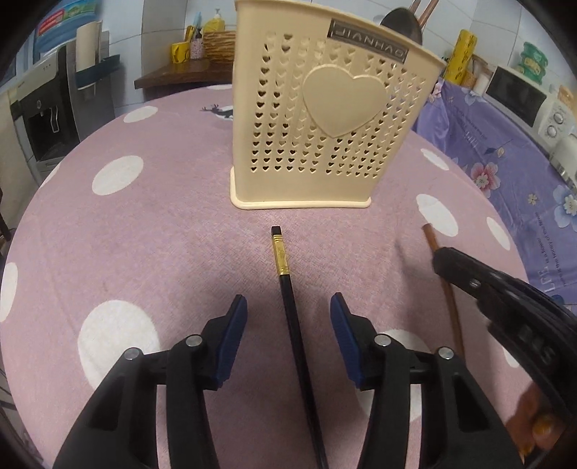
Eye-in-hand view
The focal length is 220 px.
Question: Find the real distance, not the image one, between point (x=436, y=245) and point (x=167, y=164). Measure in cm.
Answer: Approx. 29.5 cm

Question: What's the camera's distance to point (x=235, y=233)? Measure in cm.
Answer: Approx. 16.2 cm

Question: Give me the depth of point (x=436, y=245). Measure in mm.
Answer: Approx. 194 mm

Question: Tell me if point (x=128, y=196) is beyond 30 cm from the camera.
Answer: No

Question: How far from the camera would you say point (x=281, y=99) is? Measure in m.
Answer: Approx. 0.108 m

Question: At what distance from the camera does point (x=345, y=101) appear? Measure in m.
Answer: Approx. 0.113 m

